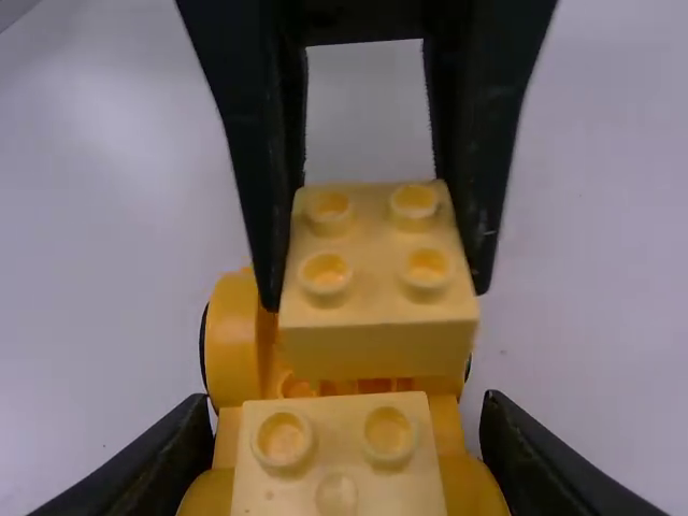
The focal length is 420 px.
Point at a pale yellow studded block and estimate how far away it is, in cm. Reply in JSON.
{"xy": [338, 462], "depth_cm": 6.5}
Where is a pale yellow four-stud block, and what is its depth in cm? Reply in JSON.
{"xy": [381, 269], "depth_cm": 7.5}
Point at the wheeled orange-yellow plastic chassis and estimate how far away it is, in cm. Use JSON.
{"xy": [447, 427], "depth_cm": 8.3}
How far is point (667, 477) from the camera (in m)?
0.10
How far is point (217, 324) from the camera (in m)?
0.09
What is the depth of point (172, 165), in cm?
17.4
